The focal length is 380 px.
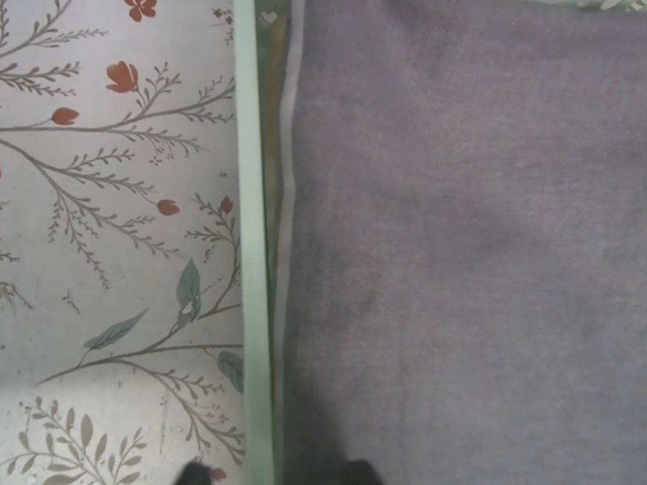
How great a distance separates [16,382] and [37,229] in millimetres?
61

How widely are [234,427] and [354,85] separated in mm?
137

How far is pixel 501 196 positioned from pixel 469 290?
1.25 inches

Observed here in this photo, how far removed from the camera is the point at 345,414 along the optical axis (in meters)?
0.103

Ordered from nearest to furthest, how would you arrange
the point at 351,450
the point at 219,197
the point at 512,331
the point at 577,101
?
the point at 351,450 < the point at 512,331 < the point at 577,101 < the point at 219,197

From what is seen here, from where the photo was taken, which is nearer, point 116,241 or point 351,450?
point 351,450

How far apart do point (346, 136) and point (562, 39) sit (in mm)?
85

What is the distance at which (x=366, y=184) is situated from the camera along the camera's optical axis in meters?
0.115

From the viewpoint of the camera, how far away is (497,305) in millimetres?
123

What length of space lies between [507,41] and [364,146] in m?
0.063

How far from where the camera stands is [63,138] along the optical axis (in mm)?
164

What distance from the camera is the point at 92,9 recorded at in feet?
0.594

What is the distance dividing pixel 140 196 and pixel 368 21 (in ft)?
0.386

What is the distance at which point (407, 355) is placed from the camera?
112 mm

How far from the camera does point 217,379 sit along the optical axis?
16.3cm

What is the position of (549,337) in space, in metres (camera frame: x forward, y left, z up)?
(0.126, -0.068, -0.028)

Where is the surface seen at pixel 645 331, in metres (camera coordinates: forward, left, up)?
(0.135, -0.100, -0.027)

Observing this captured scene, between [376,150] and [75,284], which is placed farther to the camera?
[75,284]

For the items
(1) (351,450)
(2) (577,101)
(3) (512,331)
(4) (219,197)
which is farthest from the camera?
(4) (219,197)

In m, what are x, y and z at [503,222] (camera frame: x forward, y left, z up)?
(0.130, -0.055, 0.005)

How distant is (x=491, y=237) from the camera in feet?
0.418

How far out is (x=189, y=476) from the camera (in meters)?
0.081

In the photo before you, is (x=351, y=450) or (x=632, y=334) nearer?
(x=351, y=450)
